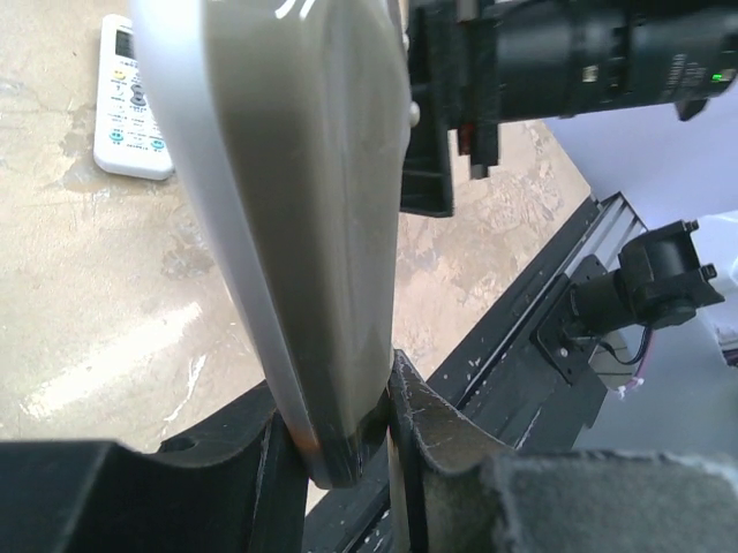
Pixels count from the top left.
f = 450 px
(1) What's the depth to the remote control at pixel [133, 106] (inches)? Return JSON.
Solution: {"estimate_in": 12}
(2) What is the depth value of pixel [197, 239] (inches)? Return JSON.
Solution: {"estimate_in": 13}
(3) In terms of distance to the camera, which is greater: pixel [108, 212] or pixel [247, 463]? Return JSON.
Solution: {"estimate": "pixel [108, 212]"}
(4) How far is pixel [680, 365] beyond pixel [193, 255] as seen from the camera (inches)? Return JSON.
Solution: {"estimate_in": 12}
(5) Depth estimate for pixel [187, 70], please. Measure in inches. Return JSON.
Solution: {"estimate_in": 2}
